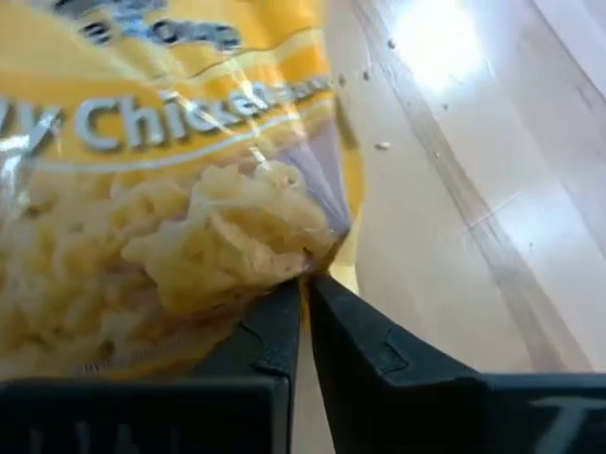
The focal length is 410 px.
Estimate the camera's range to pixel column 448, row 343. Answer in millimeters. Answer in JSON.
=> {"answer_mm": 129}
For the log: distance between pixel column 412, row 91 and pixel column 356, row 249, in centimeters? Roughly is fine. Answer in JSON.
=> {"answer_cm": 8}
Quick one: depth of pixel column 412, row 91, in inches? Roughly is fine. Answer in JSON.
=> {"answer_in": 7}
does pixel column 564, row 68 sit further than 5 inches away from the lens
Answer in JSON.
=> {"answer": true}
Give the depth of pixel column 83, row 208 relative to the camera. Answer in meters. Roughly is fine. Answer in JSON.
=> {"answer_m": 0.09}
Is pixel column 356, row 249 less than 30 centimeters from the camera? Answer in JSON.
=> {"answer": true}
